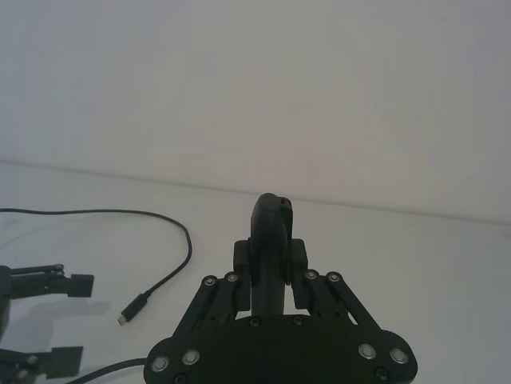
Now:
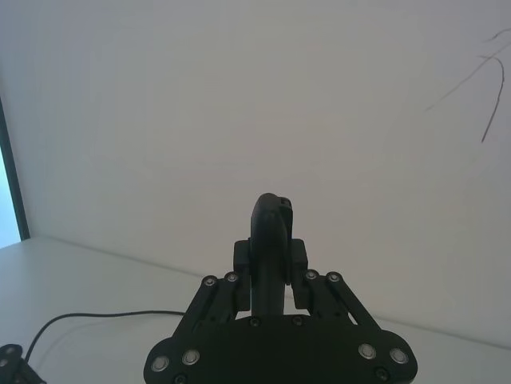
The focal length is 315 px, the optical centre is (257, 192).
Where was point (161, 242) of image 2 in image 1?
[109, 145]
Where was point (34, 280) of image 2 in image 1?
out of view
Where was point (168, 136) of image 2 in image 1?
[103, 10]
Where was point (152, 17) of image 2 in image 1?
out of view
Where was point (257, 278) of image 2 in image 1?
on the gripper
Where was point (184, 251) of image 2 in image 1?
[135, 154]
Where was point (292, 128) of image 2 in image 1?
out of view
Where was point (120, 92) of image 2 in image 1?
out of view
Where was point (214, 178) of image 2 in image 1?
[163, 61]
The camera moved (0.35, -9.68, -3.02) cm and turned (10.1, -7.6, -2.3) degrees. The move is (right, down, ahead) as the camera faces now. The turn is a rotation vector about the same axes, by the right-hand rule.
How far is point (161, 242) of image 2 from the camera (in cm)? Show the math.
Same point in image 1: (109, 145)
Lens distortion: small
Corrected for the turn = (109, 145) rotated by (-10.1, 7.6, 2.3) degrees = (159, 197)
Parallax in y = 197 - 242 = -45 px
Pixels from centre = 197 - 192 = 5 px
Depth = (focal length * move down - pixels from centre * move ahead) / parallax = (315 * (-9.68) - 5 * (-3.02)) / (-45) = (-3049.2 - (-15.1)) / (-45) = -3034.1 / (-45) = 67.4 cm
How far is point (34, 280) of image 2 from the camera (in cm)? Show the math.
Same point in image 1: out of view, so can't triangulate
Estimated depth: about 62.3 cm
